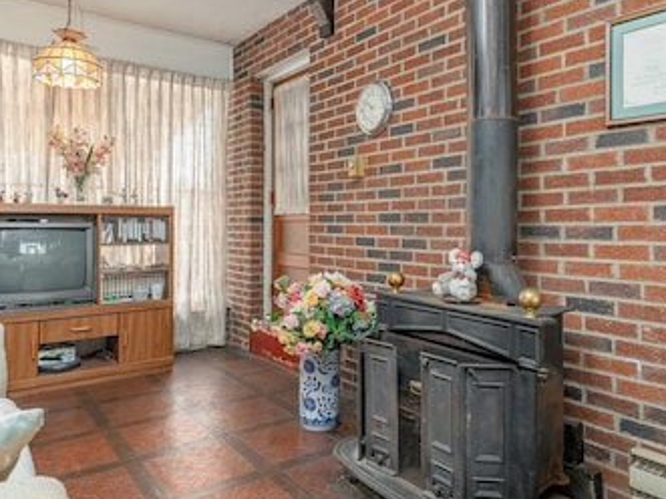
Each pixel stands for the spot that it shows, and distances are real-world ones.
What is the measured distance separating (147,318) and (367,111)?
232 centimetres

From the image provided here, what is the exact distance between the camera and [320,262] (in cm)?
362

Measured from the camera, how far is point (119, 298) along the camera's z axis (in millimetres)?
4196

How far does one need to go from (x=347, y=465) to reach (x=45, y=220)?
2.84m

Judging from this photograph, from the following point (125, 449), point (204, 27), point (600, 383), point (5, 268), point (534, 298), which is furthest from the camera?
point (204, 27)

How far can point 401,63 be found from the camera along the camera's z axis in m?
2.92

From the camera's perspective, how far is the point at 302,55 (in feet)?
13.0

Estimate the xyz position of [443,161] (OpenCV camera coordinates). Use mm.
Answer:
(575, -454, 2675)

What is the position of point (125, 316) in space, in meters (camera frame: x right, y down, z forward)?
(-1.54, 0.49, 4.04)

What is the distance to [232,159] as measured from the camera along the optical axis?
482 centimetres

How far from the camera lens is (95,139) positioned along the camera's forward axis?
422 centimetres

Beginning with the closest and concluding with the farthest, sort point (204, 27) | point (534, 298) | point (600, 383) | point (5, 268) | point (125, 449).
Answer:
point (534, 298) → point (600, 383) → point (125, 449) → point (5, 268) → point (204, 27)

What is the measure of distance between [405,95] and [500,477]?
77.3 inches

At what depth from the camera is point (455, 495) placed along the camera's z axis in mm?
1873

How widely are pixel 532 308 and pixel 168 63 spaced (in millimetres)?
3907

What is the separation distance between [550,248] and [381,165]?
1.19 m

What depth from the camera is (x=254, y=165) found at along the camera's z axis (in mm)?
4563

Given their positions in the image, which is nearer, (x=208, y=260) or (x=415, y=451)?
(x=415, y=451)

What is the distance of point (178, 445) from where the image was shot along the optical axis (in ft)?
9.05

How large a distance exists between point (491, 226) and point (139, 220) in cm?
314

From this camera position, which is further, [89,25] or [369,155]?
[89,25]

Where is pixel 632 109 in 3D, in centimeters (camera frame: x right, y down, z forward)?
(112, -52, 190)
